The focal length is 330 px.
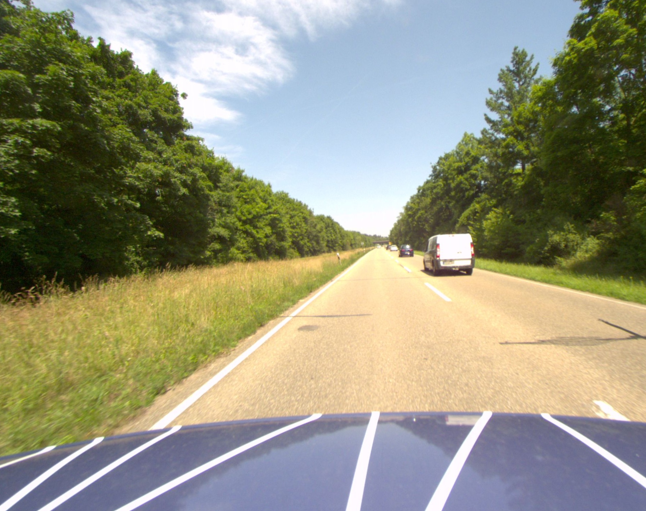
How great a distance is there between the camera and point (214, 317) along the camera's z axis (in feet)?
28.5

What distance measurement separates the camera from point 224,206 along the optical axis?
36.5 metres

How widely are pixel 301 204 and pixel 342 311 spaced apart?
71.1 meters

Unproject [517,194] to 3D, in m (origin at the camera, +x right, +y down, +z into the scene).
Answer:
(18.02, -5.58, 27.94)

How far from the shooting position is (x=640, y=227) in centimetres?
1010

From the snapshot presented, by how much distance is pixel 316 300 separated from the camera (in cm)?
1051

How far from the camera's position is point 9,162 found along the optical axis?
11.5 metres

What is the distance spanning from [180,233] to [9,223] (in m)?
16.4

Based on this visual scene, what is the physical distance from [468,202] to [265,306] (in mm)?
35958

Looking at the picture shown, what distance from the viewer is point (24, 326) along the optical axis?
5.24 meters

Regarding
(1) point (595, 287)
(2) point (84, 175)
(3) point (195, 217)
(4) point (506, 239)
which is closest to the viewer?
(1) point (595, 287)

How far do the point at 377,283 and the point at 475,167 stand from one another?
30.6 metres

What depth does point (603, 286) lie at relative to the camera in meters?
8.28

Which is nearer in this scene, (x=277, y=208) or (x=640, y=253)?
(x=640, y=253)

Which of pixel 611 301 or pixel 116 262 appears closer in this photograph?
pixel 611 301

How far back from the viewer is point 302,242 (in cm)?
7245

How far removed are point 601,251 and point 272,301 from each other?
50.7 feet

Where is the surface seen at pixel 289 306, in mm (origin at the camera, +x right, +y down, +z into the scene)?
(-831, 1370, 9311)

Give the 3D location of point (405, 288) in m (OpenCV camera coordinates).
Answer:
(3.16, 1.22, 12.12)

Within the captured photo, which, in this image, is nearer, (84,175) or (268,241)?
(84,175)

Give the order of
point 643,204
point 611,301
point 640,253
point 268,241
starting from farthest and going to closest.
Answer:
point 268,241, point 643,204, point 640,253, point 611,301

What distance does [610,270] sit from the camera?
12411 millimetres

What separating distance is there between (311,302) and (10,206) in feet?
31.2
